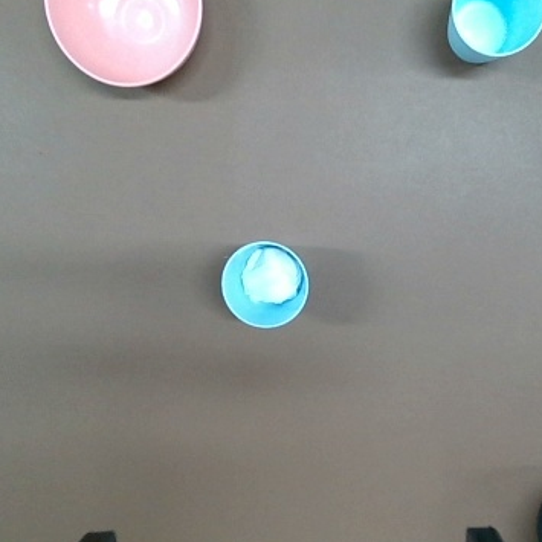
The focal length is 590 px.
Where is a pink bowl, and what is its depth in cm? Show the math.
Position in the image: (124, 12)
Edges: (48, 19), (200, 19)
Apparent span = 200 - 48 = 152 px
Actual span: about 13.3 cm
Distance = focal length * actual span / apparent span = 590 * 13.3 / 152 = 51.6 cm
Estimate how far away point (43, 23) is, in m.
0.548
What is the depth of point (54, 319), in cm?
61.4
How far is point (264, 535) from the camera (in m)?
0.669
